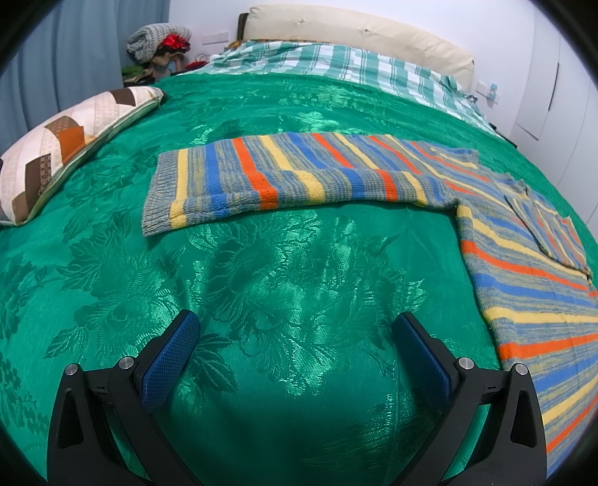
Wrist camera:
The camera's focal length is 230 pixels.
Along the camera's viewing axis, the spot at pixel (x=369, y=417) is 8.2 cm out.
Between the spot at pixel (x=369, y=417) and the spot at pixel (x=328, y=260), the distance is 9.1 cm.
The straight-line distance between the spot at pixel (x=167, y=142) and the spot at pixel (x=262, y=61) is 120.0 cm.
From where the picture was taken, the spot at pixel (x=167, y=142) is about 23.4 cm away.
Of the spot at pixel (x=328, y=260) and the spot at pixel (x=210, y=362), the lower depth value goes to the spot at pixel (x=210, y=362).
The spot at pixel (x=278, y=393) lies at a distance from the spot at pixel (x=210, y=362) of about 3.5 cm.
